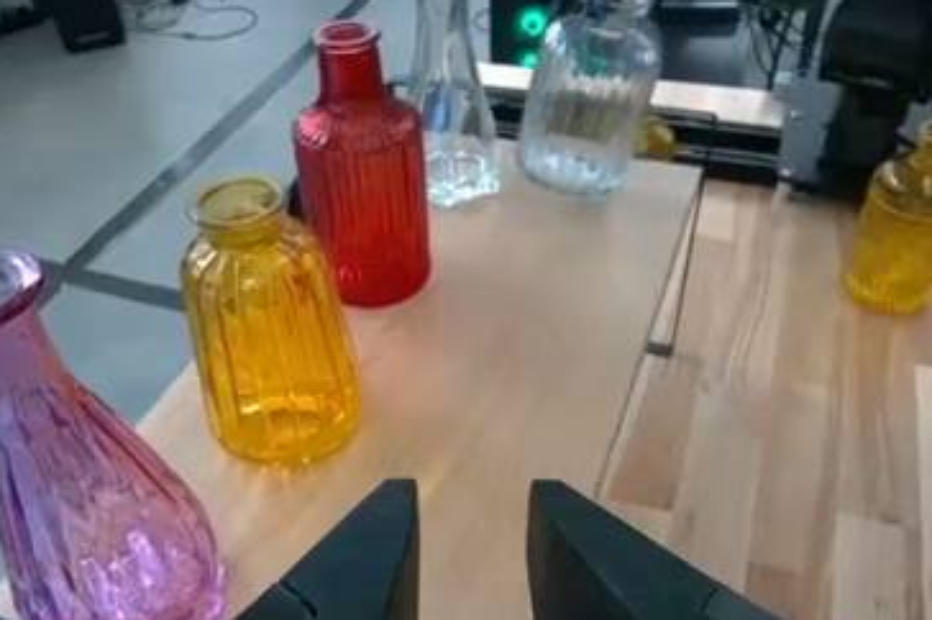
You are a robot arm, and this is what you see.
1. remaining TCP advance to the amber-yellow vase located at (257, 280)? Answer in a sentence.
That'd be 18.9 cm.
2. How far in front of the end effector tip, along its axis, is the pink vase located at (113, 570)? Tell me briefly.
Estimated 11.7 cm.
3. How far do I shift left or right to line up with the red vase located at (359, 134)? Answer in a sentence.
I'd say 3.2 cm to the left.
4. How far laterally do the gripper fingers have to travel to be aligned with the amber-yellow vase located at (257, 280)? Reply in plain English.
For the amber-yellow vase located at (257, 280): 6.4 cm to the left.
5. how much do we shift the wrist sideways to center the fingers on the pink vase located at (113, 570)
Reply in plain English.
Roughly 9.9 cm to the left for the pink vase located at (113, 570).
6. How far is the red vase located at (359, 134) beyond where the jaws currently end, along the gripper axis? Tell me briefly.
About 27.4 cm.
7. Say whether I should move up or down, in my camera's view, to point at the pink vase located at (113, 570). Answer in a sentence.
That's a move down.
